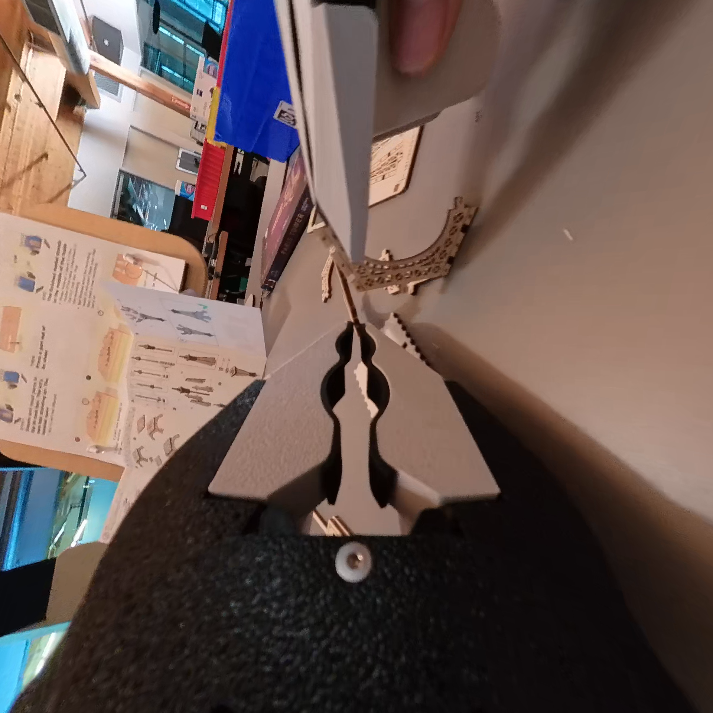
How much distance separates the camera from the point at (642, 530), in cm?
6.8
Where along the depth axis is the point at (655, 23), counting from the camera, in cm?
8.2
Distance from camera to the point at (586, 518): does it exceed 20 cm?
No.
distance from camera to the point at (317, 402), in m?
0.088
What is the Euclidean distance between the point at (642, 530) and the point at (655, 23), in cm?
13.3
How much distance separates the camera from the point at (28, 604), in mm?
1290
